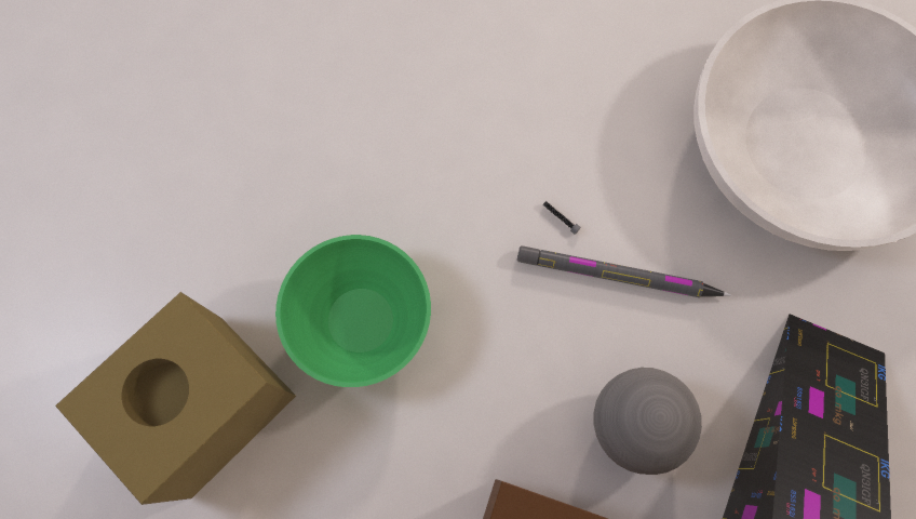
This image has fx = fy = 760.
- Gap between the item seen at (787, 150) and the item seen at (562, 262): 0.04 m
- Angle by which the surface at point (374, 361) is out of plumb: 39 deg
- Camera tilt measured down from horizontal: 75 deg
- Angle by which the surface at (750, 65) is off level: 30 deg
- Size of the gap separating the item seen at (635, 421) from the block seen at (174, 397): 0.17 m
